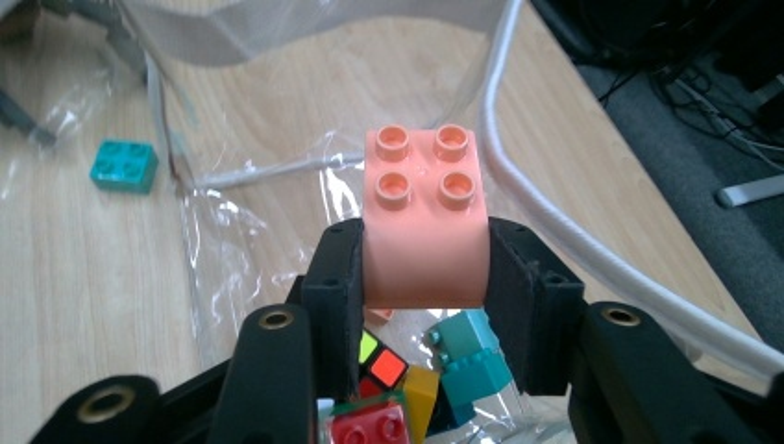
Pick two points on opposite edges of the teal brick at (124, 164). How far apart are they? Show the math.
True size ≈ 3.4 cm
Edges: (122, 189), (127, 141)
Size in pixels = √((127 − 122)² + (189 − 141)²) = 48 px
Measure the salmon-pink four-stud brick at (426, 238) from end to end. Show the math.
True size ≈ 4.2 cm
Edges: (426, 130), (426, 306)
Size in pixels = 306 − 130 = 176 px
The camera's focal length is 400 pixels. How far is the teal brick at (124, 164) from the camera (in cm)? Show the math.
Depth = focal length × true size / size in pixels = 400 × 3.4 / 48 = 28.3 cm
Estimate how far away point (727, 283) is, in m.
1.191
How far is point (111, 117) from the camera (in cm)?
30.6
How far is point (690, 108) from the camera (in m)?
1.520
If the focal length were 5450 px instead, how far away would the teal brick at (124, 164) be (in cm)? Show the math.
Depth = focal length × true size / size in pixels = 5450 × 3.4 / 48 = 386.0 cm
